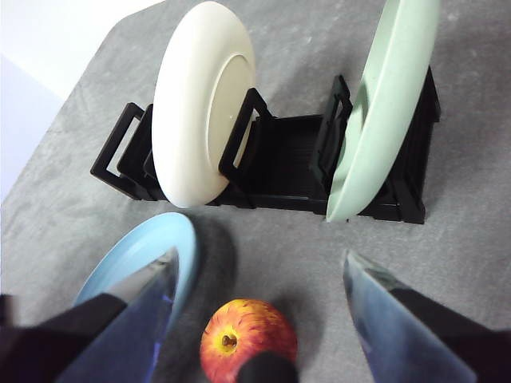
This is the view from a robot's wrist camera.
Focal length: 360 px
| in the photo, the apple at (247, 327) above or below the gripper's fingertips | below |
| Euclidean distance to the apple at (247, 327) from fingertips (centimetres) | 16 |
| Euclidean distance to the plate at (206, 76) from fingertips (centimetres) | 21 |
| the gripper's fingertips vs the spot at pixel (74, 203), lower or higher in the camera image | lower |
